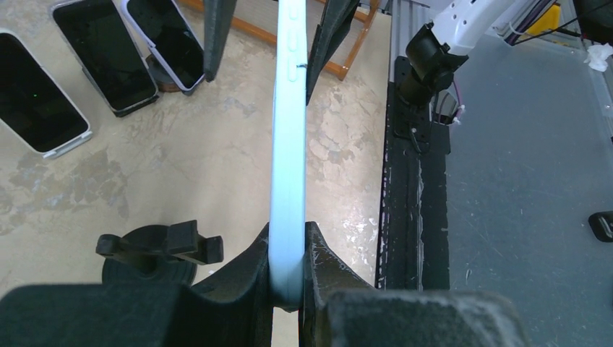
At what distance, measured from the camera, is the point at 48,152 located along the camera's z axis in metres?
0.422

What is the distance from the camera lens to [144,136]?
1.575 feet

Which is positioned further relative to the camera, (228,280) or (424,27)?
(424,27)

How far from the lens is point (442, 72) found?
1.603 feet

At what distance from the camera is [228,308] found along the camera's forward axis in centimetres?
5.0

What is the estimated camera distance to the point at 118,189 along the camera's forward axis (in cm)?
44.0

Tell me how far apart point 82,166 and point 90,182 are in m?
0.029

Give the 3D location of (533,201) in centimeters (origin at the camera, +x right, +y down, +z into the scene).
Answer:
(40.6, 4.5, 56.1)

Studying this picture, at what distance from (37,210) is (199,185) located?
0.679 feet

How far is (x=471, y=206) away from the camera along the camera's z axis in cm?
53.2

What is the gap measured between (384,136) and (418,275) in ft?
0.804

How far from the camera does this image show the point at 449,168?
55.7 cm

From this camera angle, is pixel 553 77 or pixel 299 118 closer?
pixel 299 118

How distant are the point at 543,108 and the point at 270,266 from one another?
2.599ft

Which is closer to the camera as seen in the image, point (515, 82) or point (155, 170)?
point (155, 170)

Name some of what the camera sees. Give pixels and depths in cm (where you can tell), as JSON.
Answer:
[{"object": "light-blue phone", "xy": [288, 144], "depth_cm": 11.0}, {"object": "phone stand", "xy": [155, 249]}, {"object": "bench", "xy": [202, 160], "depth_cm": 48.3}]

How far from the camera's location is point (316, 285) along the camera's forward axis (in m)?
0.076

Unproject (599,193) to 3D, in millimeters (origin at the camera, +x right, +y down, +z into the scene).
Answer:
(561, 33, 598)
